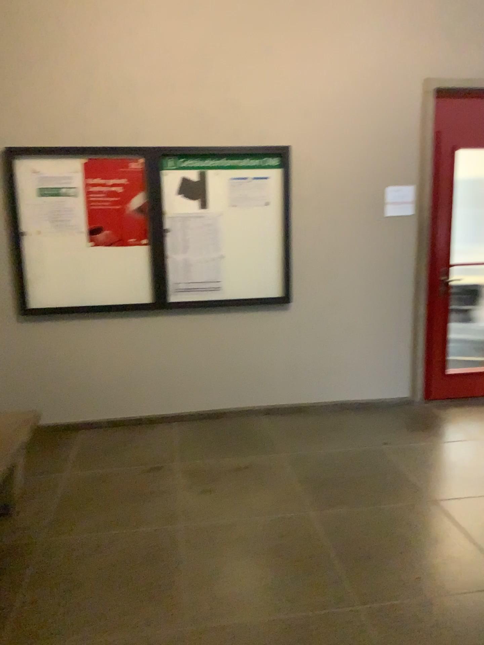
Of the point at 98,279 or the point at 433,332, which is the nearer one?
the point at 98,279

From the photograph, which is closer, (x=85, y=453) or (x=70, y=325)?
(x=85, y=453)

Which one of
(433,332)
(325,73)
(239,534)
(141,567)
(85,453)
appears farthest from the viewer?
(433,332)

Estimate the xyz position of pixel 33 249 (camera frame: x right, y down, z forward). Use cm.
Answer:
(-145, -46, 371)

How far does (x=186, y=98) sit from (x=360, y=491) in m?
2.76

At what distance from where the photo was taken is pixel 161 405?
13.2 ft

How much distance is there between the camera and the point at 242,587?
7.19 ft

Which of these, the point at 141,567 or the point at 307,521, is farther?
the point at 307,521

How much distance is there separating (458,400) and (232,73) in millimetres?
3025

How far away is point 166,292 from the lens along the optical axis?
3.88 metres

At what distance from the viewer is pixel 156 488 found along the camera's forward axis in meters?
3.00

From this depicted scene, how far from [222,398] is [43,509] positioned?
160 cm

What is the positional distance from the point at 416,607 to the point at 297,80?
10.7 feet

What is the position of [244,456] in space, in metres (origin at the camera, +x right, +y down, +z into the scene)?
(0.02, 0.90, 3.40)

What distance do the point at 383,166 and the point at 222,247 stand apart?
133 centimetres

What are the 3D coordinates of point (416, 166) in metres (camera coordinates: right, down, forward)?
(1.29, -1.10, 3.94)

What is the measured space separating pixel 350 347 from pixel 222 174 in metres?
1.64

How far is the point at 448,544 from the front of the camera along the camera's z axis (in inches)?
95.4

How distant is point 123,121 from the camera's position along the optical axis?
364cm

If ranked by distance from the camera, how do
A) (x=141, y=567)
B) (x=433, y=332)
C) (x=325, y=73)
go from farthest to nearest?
(x=433, y=332) → (x=325, y=73) → (x=141, y=567)

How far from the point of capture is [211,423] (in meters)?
3.96

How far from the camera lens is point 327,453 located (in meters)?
3.40

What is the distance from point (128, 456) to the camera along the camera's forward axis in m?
3.43
